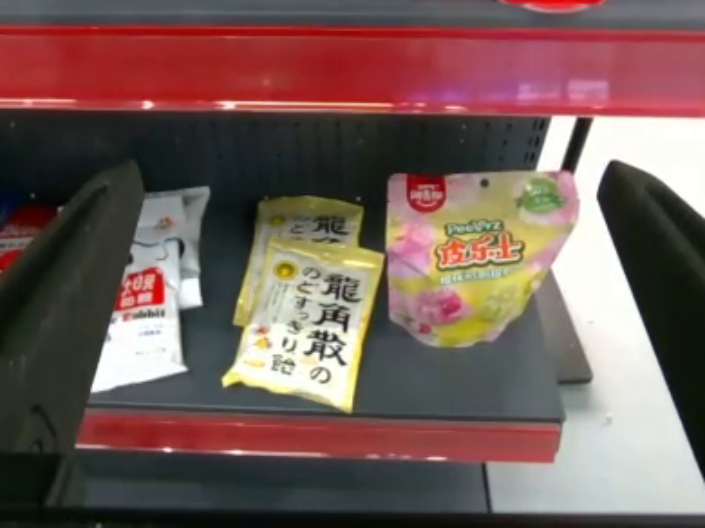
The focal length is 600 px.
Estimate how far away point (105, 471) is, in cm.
95.1
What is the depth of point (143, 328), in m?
0.619
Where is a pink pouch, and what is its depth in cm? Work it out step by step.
Position in the image: (478, 257)
Endpoints: (388, 261), (556, 256)
Apparent size = sqrt((556 - 388)^2 + (261 - 256)^2) = 168 px
Real size: about 15.9 cm
Depth = focal length * real size / apparent size = 600 * 15.9 / 168 = 56.8 cm
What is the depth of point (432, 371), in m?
0.618
